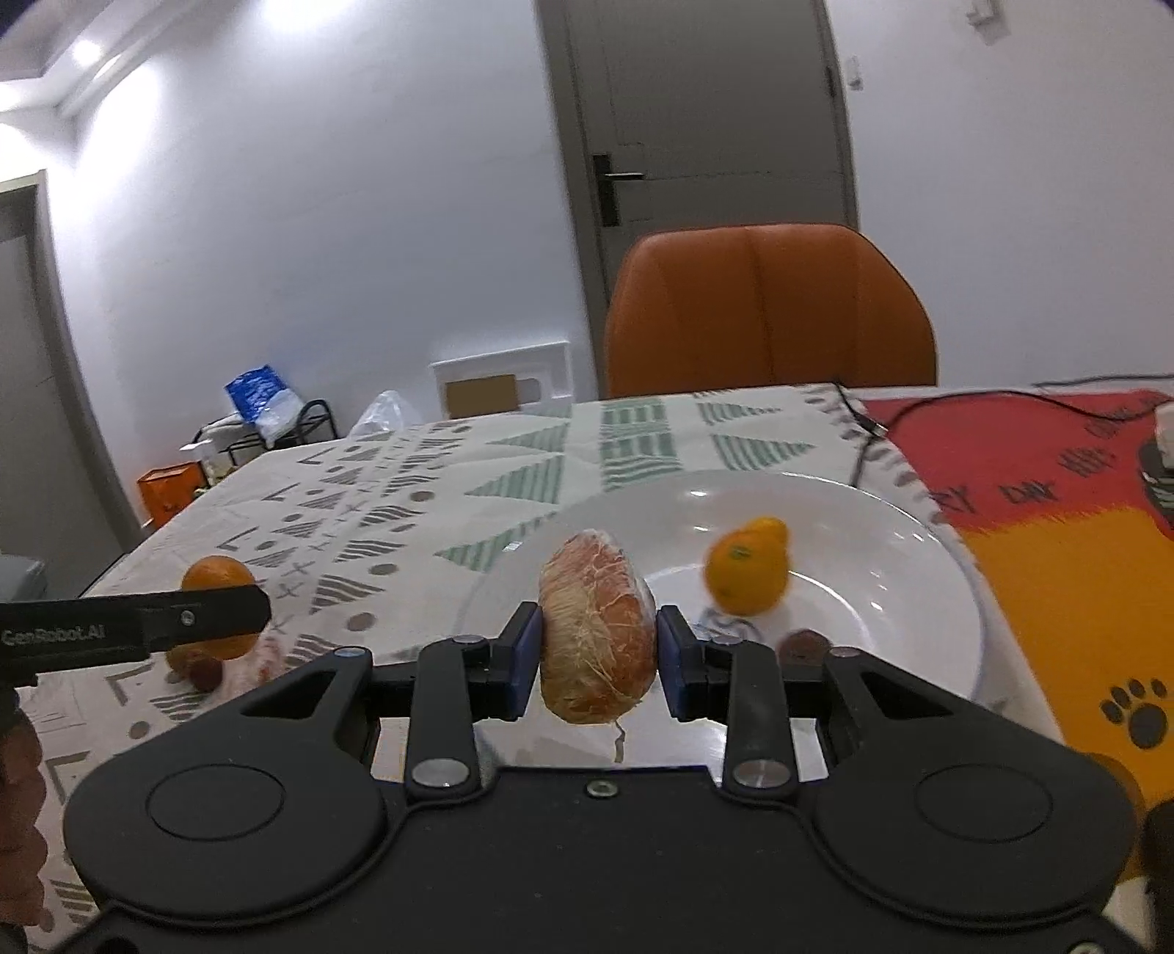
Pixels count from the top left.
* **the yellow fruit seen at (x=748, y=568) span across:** 3.7 centimetres
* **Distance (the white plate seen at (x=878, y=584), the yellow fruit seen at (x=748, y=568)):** 6.3 centimetres
